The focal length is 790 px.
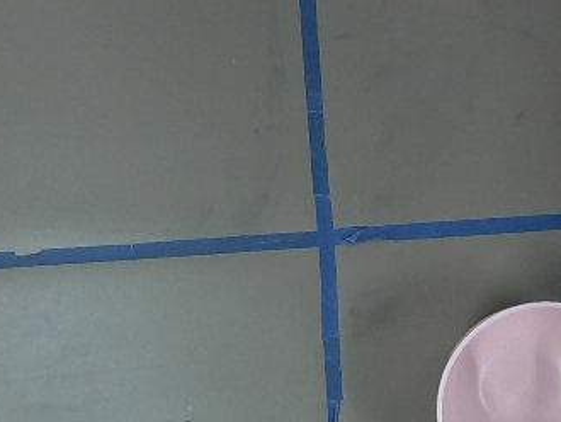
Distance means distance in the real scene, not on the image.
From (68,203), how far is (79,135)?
0.041 metres

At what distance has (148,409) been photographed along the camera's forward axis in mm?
485

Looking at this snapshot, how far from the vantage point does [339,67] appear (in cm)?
47.2

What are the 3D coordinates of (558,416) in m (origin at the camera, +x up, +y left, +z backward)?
(-0.124, -0.168, -0.461)

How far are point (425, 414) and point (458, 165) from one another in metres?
0.154

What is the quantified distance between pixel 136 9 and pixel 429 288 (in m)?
0.240

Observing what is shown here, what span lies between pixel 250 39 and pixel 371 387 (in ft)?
0.725

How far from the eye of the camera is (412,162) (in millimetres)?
471

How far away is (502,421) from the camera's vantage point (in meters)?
0.466

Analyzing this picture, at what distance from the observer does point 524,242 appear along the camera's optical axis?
1.539 feet

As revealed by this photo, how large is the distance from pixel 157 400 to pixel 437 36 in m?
0.277

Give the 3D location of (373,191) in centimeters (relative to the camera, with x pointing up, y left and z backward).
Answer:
(1.2, -5.6, -47.3)

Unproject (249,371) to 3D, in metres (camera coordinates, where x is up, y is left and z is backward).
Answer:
(-0.099, 0.019, -0.481)

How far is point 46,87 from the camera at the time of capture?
0.483 meters

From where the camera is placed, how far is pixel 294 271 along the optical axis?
0.478 meters

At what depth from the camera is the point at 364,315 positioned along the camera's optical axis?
18.75 inches

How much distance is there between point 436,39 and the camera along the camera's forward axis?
46.8 cm

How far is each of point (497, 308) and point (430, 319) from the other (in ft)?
0.134
